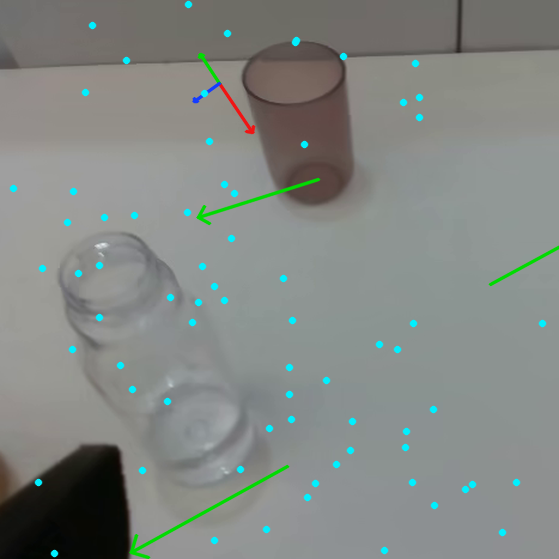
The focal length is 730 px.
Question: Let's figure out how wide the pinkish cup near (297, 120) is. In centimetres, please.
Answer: 6.6 cm

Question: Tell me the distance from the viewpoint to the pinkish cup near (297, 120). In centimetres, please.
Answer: 49.6 cm

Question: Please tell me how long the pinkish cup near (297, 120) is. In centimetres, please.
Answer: 11.8 cm

